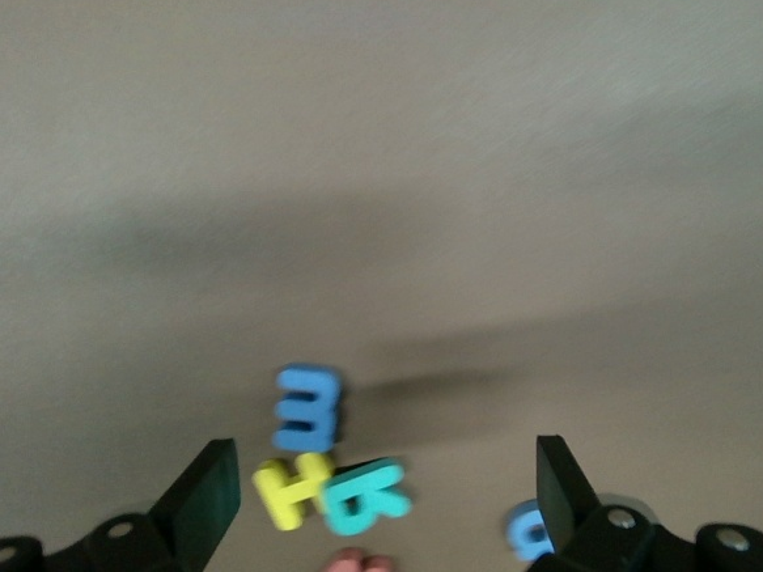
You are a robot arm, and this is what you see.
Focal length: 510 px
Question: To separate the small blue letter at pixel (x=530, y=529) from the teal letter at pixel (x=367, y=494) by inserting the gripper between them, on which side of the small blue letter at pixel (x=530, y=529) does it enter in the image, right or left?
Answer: left

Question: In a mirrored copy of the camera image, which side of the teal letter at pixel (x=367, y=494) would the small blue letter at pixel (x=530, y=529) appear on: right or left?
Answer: left

